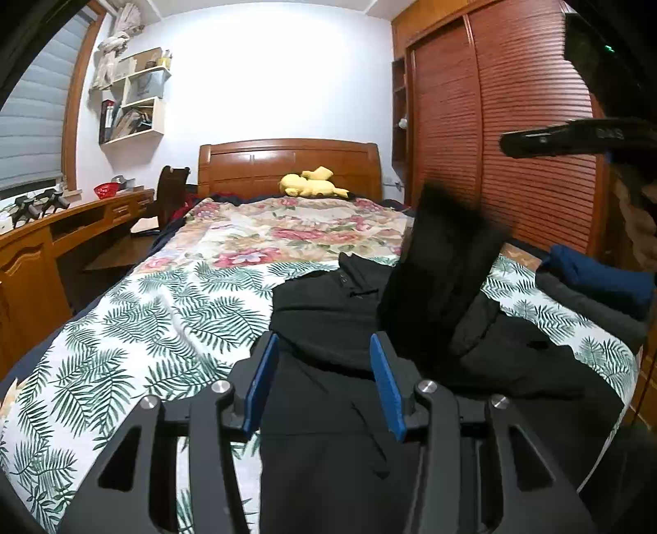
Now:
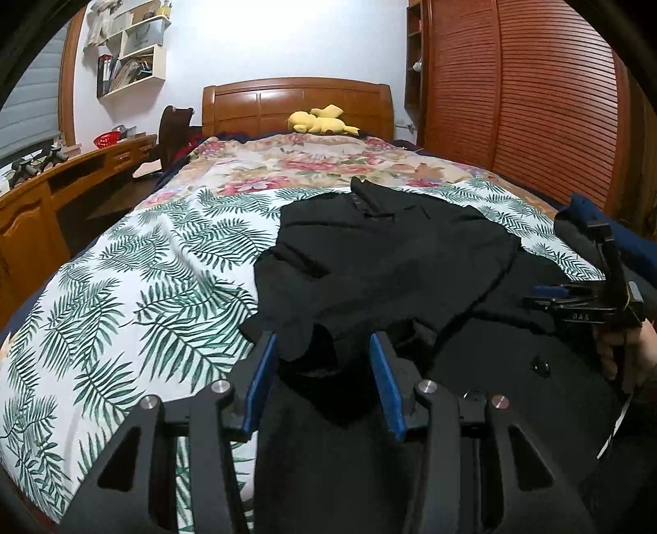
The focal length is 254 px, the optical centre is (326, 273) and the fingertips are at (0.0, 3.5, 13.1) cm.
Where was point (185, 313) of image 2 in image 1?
[191, 391]
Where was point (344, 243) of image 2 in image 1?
[331, 328]
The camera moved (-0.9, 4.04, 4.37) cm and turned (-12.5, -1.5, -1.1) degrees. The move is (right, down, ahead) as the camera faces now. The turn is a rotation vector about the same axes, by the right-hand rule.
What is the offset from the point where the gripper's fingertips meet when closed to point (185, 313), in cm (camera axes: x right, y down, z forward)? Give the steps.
Same point in image 1: (191, 391)
Lens distortion: too large to triangulate
Estimated depth ≈ 23.6 cm
Right of the camera ≈ -14.9 cm
Down from the camera ≈ 4.2 cm
Offset = (right, down, depth) - fingertips = (-14.9, 4.2, 23.6) - (0.0, 3.5, 13.1) = (-14.9, 0.7, 10.5) cm
Between the fingers? no
